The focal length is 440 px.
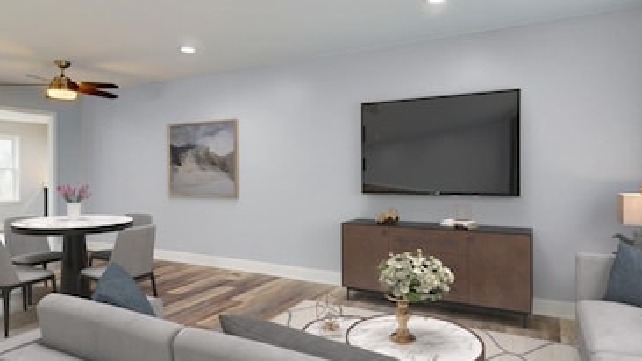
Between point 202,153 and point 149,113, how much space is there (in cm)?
116

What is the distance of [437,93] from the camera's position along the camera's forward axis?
4.36 metres

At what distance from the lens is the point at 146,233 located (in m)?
3.90

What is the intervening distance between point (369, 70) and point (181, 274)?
3.23 meters

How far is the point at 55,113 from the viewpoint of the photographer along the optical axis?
6.45 m

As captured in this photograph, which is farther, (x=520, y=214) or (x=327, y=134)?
(x=327, y=134)

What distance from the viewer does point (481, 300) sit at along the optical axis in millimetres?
3784

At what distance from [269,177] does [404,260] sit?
9.94 ft

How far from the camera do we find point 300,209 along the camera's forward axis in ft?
16.7

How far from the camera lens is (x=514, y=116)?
3.97m

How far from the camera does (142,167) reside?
6.30 meters

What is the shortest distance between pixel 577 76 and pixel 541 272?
5.64 feet

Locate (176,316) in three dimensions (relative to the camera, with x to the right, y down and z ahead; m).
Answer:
(-1.26, 1.18, 3.80)

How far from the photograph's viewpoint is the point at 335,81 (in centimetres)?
486

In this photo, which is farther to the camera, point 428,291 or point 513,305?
point 513,305

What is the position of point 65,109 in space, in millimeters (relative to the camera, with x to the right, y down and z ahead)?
(-3915, -1089, 6608)

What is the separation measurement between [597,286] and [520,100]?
1.70 metres

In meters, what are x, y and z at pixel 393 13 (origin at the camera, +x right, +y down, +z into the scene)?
(0.58, -1.36, 3.60)

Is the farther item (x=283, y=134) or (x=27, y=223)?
(x=283, y=134)

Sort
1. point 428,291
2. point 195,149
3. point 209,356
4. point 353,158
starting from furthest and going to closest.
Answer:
point 195,149 > point 353,158 > point 428,291 > point 209,356

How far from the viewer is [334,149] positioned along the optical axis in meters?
4.88

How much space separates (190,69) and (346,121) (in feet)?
6.96

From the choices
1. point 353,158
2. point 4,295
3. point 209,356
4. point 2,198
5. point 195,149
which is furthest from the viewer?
point 2,198
